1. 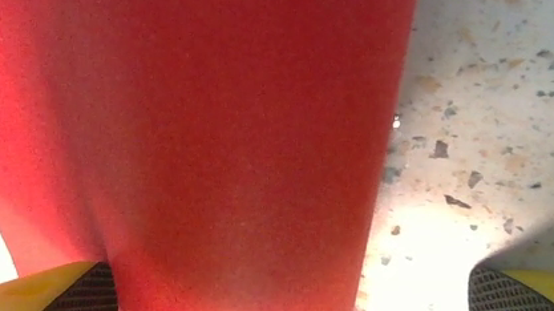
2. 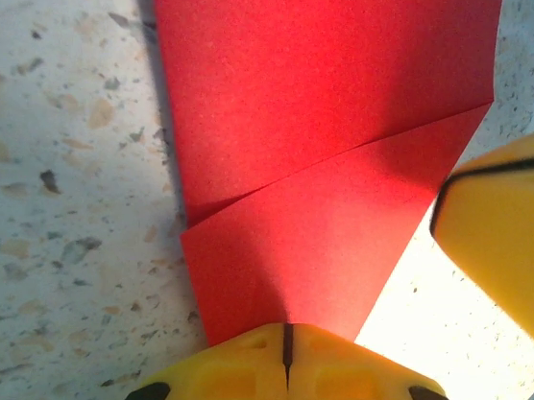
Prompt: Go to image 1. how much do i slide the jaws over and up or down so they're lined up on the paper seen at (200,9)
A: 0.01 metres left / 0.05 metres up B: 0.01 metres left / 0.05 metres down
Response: A: 0.01 metres left / 0.05 metres up

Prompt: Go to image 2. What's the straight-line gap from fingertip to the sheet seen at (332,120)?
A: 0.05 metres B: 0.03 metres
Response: A: 0.05 metres

